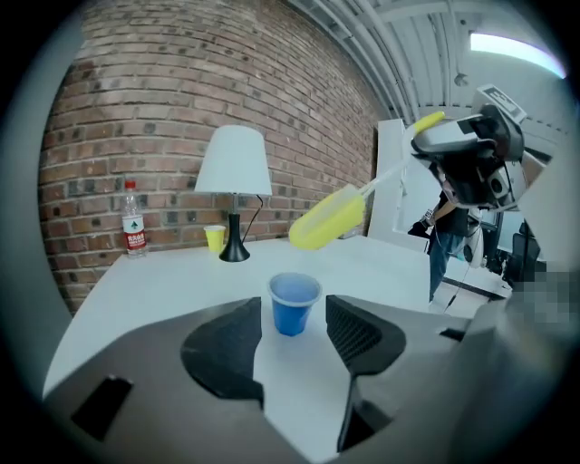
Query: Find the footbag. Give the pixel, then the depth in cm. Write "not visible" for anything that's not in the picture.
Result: not visible
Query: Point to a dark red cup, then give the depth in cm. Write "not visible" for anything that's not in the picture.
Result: not visible
Query: What distance separates the small yellow cup from the camera? Write "not visible" for anything that's not in the picture.
Result: 41.7cm.
Query: Of the two, the surface at (293, 140) and the surface at (349, 120), which is closest to the camera?
Result: The surface at (293, 140).
